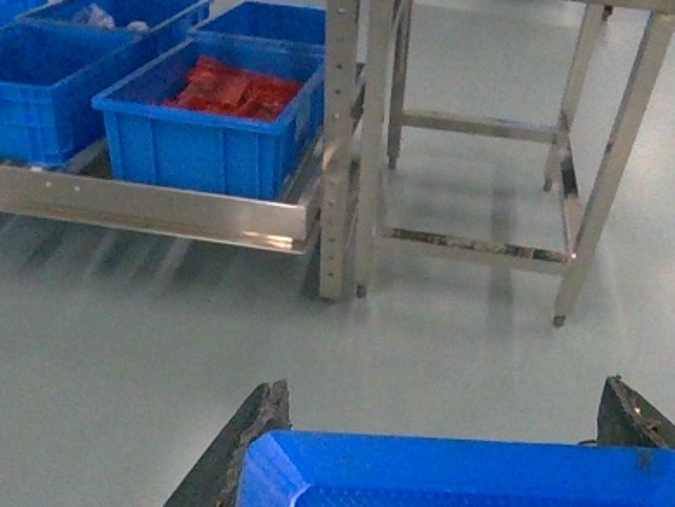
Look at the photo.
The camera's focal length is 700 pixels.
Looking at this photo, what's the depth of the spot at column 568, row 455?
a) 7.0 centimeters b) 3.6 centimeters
a) 7.0 centimeters
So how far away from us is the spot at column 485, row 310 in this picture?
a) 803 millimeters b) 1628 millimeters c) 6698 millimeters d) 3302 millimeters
b) 1628 millimeters
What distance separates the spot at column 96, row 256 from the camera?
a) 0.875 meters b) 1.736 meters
b) 1.736 meters
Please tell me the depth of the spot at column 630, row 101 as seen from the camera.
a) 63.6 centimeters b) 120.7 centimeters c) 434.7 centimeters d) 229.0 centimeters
b) 120.7 centimeters
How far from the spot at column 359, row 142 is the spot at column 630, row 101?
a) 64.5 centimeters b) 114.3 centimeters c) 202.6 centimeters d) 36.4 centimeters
a) 64.5 centimeters
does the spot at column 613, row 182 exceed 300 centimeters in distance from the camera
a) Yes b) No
b) No
